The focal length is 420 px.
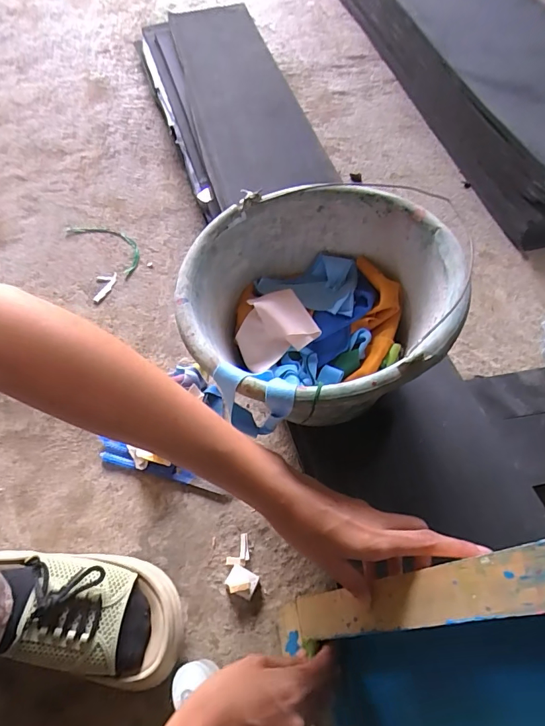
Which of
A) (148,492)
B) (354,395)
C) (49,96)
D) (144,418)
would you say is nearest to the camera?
(144,418)

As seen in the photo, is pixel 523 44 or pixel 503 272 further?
pixel 523 44

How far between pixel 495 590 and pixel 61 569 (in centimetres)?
37.1

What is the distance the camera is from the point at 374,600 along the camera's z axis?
0.322 meters

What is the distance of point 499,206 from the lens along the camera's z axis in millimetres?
712

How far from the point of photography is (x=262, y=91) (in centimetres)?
81.6

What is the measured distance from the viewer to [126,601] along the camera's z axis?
398 mm

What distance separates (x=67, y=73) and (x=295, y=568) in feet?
3.952

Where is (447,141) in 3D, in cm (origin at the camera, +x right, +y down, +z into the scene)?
(34.8, -44.2, 83.9)

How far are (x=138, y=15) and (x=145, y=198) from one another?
77.2 cm

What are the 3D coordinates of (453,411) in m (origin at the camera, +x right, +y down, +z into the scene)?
(0.196, 0.053, 0.457)

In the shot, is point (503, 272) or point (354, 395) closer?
point (354, 395)

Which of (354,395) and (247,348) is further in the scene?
(247,348)

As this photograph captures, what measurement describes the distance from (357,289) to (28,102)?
0.941 m

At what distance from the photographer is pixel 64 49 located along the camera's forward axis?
105.8 centimetres

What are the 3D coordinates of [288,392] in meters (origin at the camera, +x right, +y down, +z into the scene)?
(0.012, 0.022, 0.312)

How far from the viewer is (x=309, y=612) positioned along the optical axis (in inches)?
14.73

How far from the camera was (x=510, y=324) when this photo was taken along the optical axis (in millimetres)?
621

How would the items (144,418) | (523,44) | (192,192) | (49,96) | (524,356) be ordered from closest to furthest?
(144,418) → (524,356) → (192,192) → (523,44) → (49,96)

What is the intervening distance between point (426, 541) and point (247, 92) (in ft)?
2.828

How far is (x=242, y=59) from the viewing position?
87.8 centimetres

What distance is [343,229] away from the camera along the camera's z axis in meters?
0.459

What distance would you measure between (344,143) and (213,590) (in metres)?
0.831
